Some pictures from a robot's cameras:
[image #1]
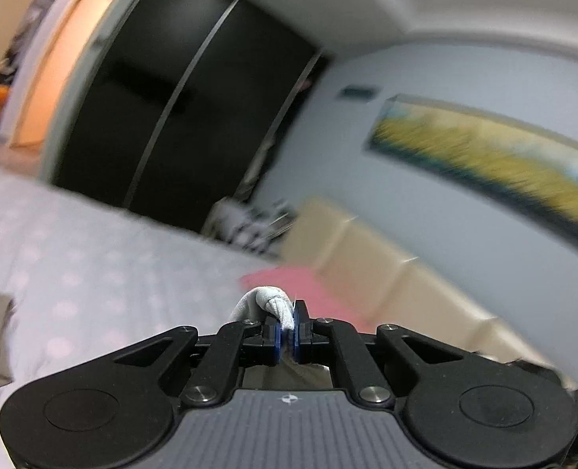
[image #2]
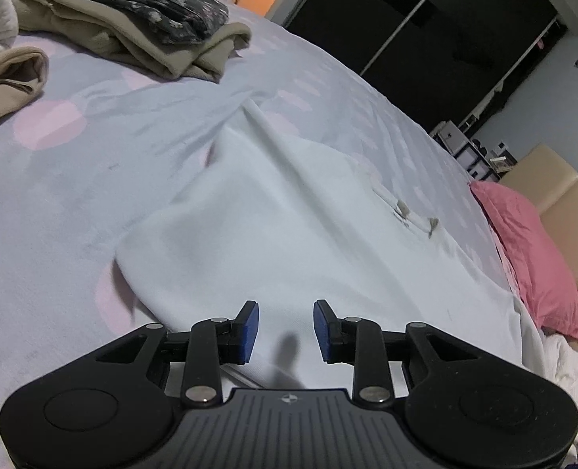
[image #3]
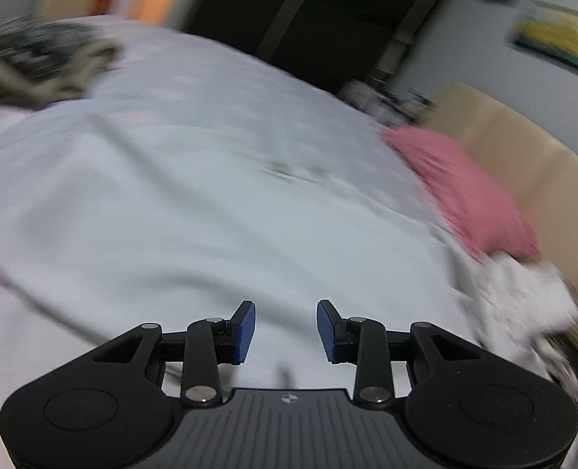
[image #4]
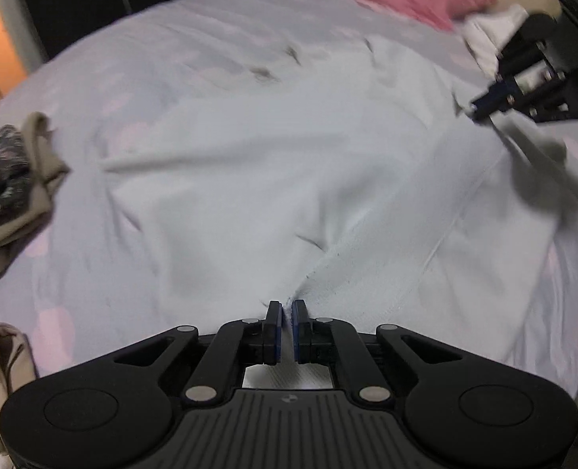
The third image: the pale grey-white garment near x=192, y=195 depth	27.7 cm.
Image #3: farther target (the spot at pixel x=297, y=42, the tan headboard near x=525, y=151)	The spot at pixel x=297, y=42.
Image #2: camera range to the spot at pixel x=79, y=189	16.1 cm.
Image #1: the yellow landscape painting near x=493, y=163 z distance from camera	100.1 cm.
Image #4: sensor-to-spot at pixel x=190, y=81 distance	43.7 cm.
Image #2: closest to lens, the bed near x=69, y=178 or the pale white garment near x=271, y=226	The bed.
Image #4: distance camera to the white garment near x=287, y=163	29.3 cm.
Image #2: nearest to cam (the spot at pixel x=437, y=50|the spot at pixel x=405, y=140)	The spot at pixel x=405, y=140.
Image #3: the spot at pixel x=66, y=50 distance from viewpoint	26.3 cm.
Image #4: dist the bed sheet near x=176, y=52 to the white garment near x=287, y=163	47.4 cm.
